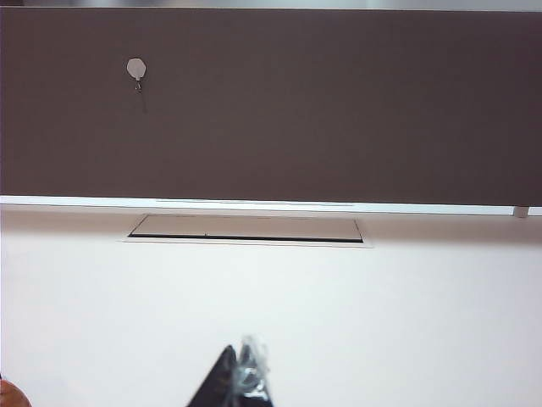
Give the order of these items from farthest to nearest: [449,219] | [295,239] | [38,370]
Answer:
[449,219]
[295,239]
[38,370]

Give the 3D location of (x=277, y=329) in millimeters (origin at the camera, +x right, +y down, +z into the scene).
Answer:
(2, 132, 401)

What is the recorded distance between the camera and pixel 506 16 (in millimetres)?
599

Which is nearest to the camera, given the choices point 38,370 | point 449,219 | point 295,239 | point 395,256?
point 38,370

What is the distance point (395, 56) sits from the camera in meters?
0.625

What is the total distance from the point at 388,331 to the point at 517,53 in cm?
50.8

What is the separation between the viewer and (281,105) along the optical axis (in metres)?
0.657

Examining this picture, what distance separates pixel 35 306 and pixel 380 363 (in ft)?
1.239

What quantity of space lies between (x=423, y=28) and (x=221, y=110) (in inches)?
13.74

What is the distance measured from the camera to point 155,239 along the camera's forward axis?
1.989 ft

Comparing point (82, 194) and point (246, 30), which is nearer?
point (246, 30)

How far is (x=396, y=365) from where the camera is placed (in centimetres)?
35.6

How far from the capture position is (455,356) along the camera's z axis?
0.367 m

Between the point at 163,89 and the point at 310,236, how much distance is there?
34.9 cm

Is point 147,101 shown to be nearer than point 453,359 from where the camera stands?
No

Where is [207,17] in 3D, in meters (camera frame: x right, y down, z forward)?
(-0.109, -0.292, 0.611)

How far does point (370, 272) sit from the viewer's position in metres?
0.515

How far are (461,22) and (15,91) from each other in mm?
742

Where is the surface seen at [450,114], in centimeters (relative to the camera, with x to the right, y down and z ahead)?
(29.5, -14.8, 65.5)

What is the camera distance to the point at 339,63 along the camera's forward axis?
63.0 centimetres

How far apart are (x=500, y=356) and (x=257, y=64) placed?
51.9 cm

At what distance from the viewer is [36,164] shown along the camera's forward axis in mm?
706

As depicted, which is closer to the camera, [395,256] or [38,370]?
[38,370]
